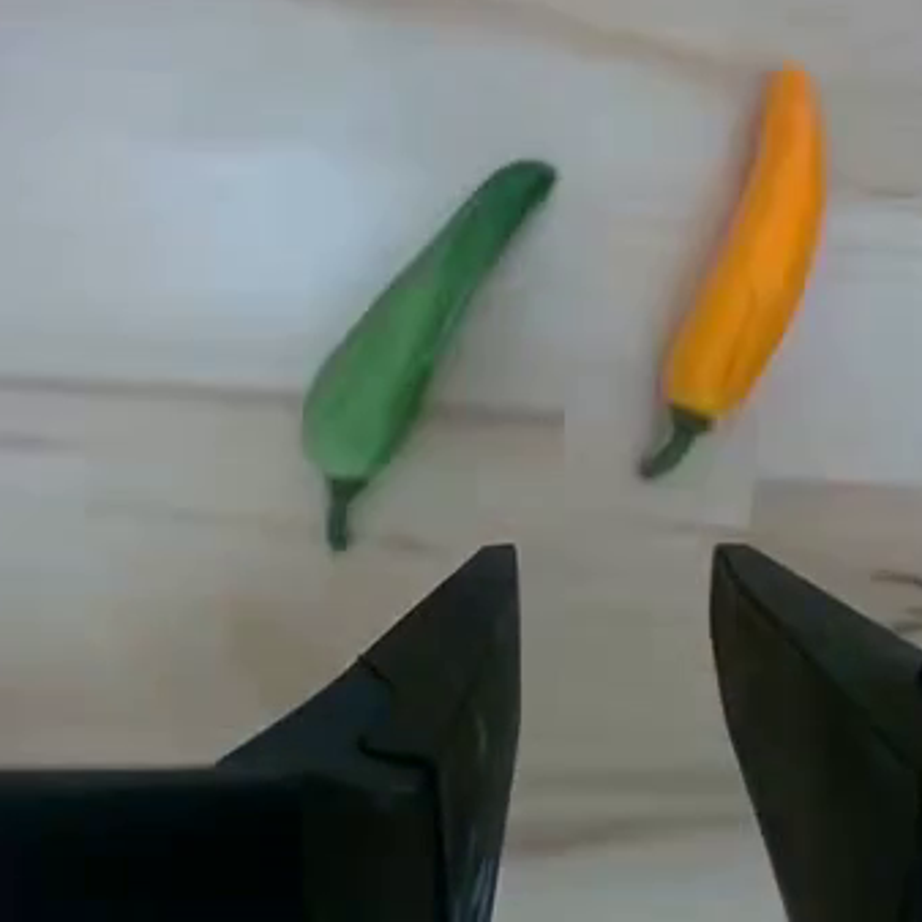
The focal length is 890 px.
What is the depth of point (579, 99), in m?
0.139
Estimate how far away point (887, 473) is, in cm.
14.8
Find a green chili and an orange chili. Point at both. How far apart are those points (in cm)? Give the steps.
Green chili: pixel (399, 350), depth ≈ 12.9 cm
Orange chili: pixel (754, 255), depth ≈ 13.4 cm
Offset across the image ≈ 5.5 cm
Depth offset = 13.4 − 12.9 = 0.5 cm
Distance = √(offset across the image² + depth offset²) = √(5.5² + 0.5²) = 5.5 cm
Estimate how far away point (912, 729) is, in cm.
6.3
